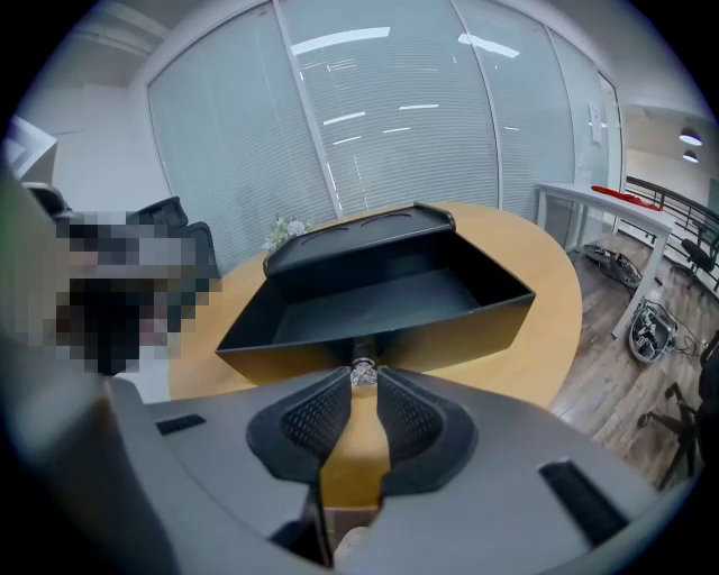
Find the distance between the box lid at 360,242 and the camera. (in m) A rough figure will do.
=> 0.19 m
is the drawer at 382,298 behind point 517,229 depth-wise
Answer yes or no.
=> No
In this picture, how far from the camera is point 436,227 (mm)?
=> 176 mm
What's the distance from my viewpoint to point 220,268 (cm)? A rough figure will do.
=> 101 cm
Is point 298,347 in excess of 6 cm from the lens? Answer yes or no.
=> Yes
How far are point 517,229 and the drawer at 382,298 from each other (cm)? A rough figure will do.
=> 34 cm
